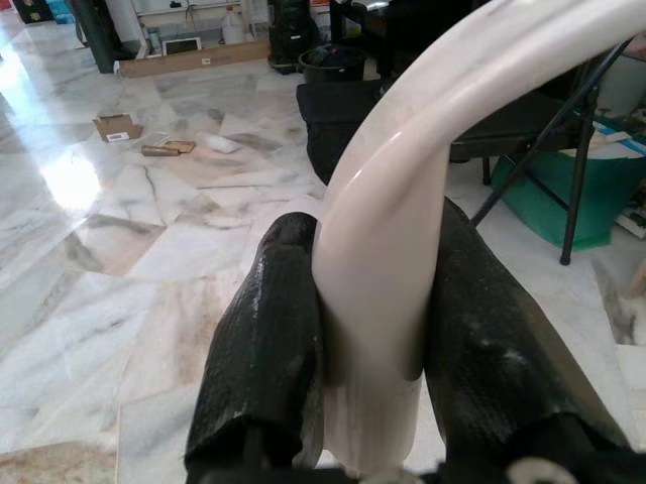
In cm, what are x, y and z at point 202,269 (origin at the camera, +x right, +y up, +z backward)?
(-33.5, -9.6, -113.2)

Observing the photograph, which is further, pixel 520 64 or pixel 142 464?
pixel 142 464

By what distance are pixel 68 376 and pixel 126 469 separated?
0.280 metres

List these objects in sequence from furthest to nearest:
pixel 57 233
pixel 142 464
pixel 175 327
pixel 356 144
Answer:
pixel 57 233
pixel 175 327
pixel 142 464
pixel 356 144

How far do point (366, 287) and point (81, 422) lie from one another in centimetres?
99.9

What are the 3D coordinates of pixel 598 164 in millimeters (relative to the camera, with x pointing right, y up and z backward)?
(659, 168, -979)

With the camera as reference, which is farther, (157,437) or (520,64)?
(157,437)

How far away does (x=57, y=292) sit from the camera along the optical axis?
1112mm

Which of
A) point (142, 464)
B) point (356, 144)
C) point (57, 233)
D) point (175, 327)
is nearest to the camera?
point (356, 144)

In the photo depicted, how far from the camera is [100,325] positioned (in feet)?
3.334

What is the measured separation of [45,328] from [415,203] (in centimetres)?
122.0

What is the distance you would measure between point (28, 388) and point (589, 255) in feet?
4.623

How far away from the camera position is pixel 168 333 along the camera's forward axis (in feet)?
3.218

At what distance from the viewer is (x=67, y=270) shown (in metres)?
1.175

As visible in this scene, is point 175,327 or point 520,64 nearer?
point 520,64

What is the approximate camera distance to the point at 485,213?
0.846 meters

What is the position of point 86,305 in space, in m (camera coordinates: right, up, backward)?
(-0.621, -0.184, -1.069)

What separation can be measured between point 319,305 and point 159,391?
3.071 ft

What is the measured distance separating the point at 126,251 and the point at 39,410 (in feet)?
1.573

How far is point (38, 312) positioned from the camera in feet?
3.491

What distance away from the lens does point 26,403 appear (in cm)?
87.6

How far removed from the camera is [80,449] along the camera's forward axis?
79.9 centimetres

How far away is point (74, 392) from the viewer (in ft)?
2.907
